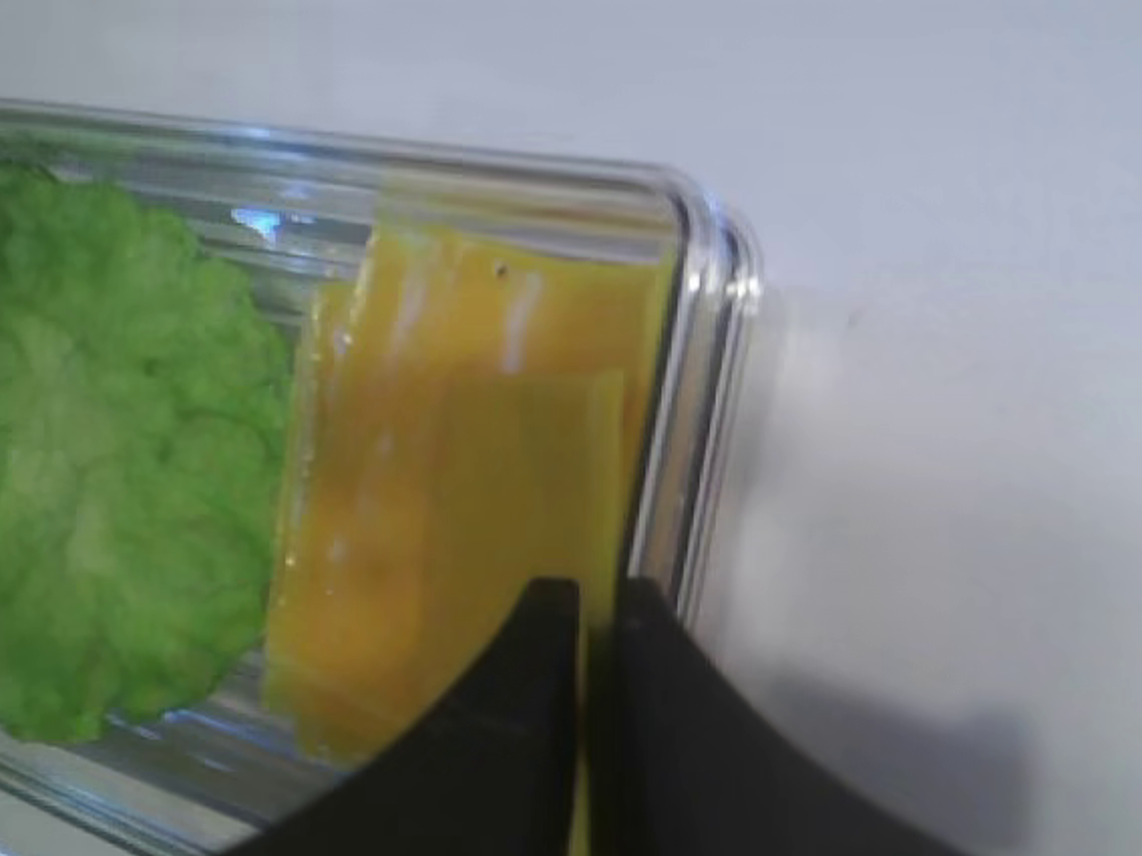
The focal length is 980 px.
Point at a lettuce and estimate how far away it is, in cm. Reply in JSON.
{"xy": [119, 372], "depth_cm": 20.5}
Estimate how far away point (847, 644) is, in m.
0.181
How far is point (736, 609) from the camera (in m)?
0.189
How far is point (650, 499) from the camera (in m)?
0.133
